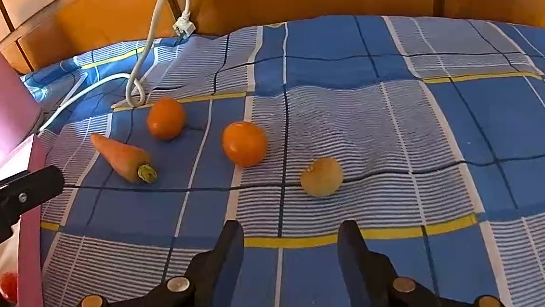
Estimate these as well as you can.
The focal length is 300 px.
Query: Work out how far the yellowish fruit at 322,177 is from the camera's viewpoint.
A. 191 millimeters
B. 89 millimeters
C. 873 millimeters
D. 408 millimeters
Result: A.
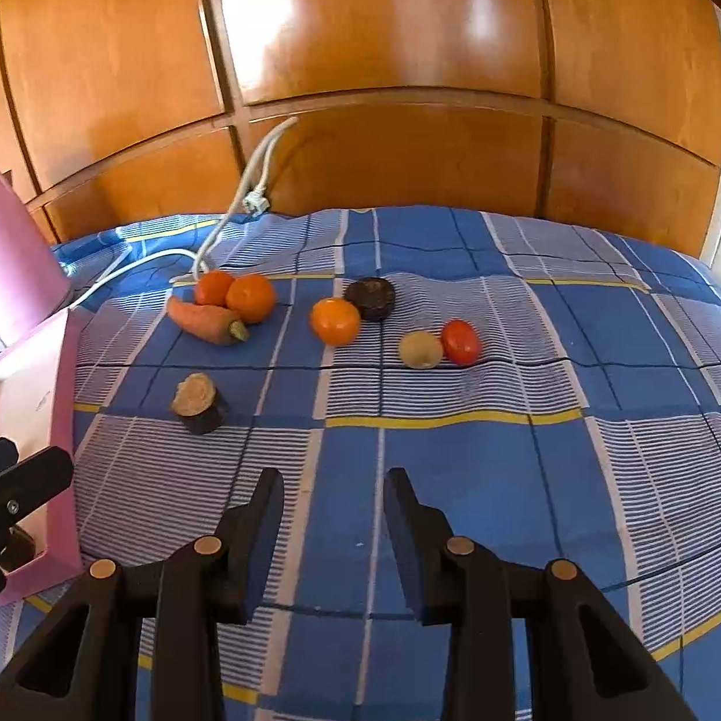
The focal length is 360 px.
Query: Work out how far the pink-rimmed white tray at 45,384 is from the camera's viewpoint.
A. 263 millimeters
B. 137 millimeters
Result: A.
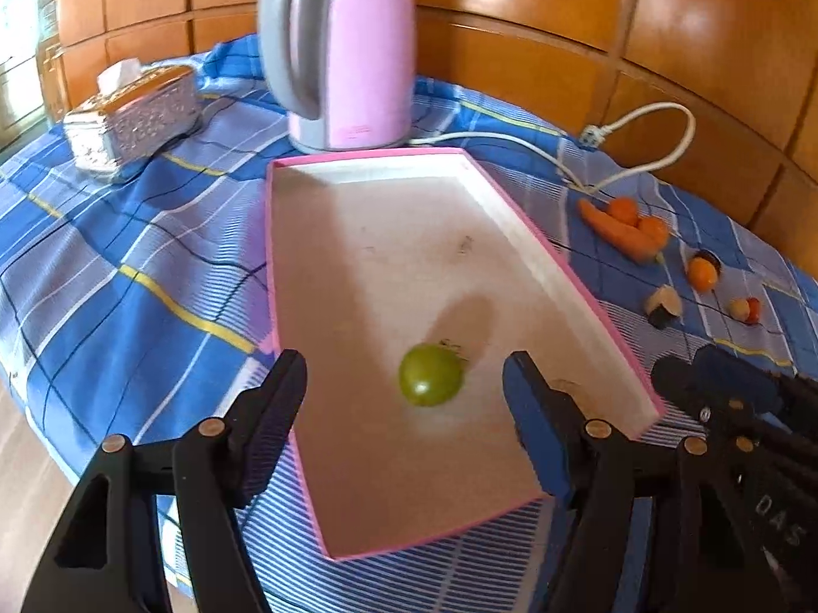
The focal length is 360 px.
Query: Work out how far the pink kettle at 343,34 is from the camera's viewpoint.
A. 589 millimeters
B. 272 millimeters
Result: B.
